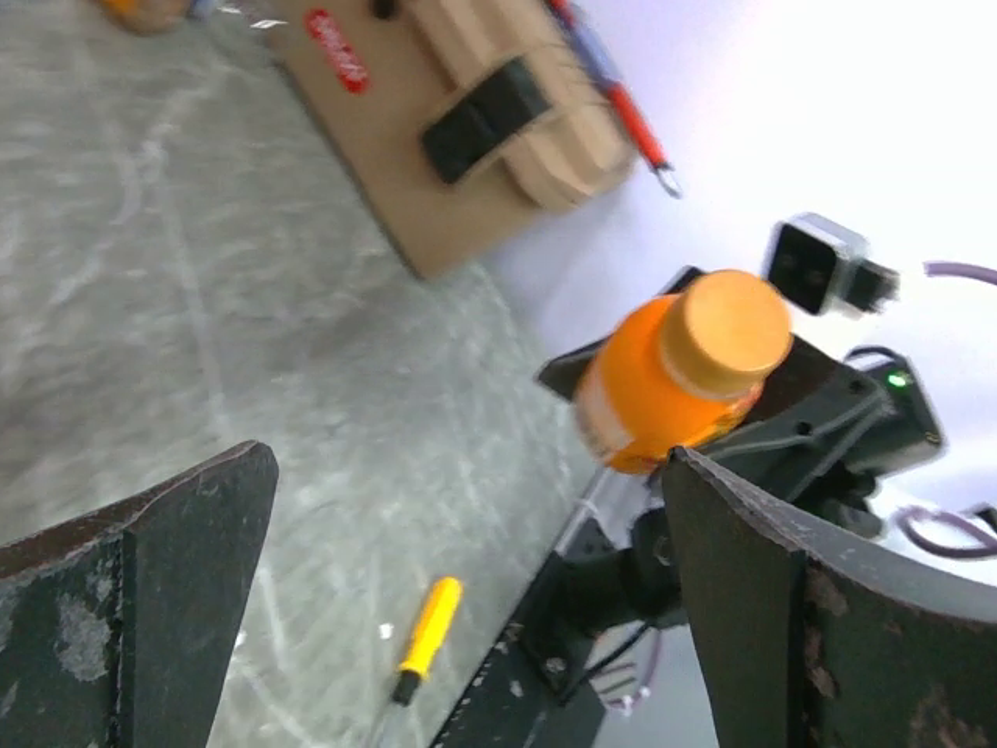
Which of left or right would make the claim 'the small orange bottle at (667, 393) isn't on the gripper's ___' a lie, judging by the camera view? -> right
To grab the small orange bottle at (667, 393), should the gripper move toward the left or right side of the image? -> right
